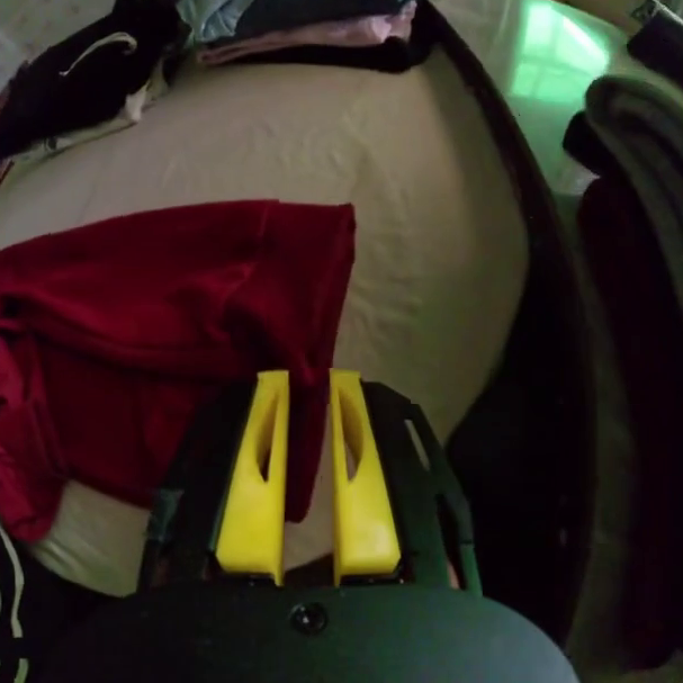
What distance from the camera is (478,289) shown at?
9.81 inches

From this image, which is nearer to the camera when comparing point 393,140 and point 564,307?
point 564,307

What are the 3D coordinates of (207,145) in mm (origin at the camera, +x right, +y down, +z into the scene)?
(-157, -246, 331)

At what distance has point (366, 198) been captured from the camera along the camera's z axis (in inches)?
11.08

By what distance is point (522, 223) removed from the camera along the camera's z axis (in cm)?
26.0

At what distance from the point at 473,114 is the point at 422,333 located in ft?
0.913

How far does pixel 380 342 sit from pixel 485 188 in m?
0.186

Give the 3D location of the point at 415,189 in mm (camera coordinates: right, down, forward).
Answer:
(71, -143, 279)

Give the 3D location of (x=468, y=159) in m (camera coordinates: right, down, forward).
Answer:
(0.131, -0.186, 0.284)

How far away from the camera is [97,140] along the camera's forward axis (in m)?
0.391

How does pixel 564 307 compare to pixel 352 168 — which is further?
pixel 352 168

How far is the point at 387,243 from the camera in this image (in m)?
0.267

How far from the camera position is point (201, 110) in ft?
1.168

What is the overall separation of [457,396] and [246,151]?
33.3 cm

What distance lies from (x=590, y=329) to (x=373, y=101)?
0.329 metres

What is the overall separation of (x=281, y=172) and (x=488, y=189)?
0.204m

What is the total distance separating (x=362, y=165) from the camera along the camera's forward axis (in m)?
0.293

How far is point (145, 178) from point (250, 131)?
148 millimetres

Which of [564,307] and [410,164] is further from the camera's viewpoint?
[410,164]

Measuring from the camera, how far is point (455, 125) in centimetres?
29.8

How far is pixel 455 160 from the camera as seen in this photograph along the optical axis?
28.5 centimetres
